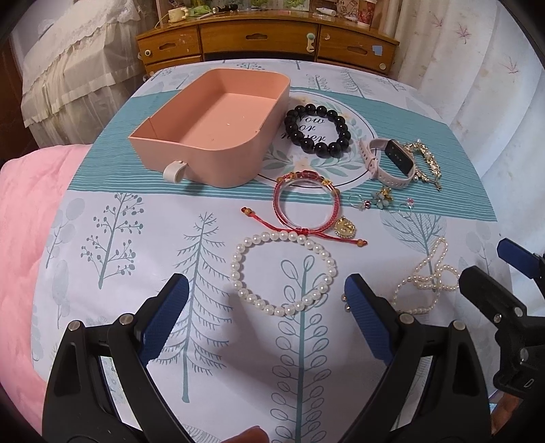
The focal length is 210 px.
The actual distance between the surface at 254,390 and the surface at 116,310 is close to 132 mm.
The distance from the camera to the surface at 254,390 is 111 mm.
Weighing the surface at 401,127 against the surface at 248,260 for camera distance, the nearer is the surface at 248,260.
From the look of it, the surface at 304,230 is 168 mm from the camera.
The surface at 116,310 is at a depth of 134 mm.
